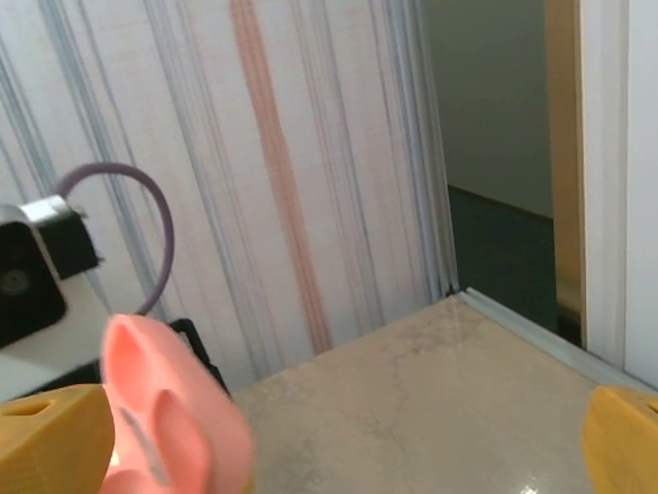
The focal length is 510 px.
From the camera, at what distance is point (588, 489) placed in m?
0.501

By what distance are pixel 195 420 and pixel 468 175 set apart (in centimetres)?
344.3

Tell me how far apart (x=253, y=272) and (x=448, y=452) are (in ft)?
1.269

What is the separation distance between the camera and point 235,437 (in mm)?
101

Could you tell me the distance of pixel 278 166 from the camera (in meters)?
0.766

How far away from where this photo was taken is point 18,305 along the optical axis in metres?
0.174

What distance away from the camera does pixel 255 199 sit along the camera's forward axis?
766 mm

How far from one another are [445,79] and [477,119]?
14.20 inches

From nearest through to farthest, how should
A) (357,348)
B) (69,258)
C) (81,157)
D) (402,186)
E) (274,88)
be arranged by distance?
(69,258) < (81,157) < (274,88) < (357,348) < (402,186)

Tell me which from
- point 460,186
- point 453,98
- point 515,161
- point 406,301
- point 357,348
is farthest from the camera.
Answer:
point 460,186

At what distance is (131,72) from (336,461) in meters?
0.544

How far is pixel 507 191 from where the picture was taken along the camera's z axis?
120.67 inches

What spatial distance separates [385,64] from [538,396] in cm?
52.4

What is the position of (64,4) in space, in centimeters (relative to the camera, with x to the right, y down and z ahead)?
(-31.4, -28.8, 60.1)

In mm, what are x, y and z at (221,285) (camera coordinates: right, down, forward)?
(-163, 58, 786)

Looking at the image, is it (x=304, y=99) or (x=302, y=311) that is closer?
(x=304, y=99)

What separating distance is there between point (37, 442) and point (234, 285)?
726 mm

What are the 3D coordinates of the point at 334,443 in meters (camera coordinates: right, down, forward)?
(0.008, 0.240, 0.633)

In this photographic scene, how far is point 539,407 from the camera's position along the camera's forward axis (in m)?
0.612

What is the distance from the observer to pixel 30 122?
624 mm

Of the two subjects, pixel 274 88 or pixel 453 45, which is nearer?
pixel 274 88

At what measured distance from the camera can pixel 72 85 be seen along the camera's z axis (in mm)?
629

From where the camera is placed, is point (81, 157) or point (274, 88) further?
point (274, 88)
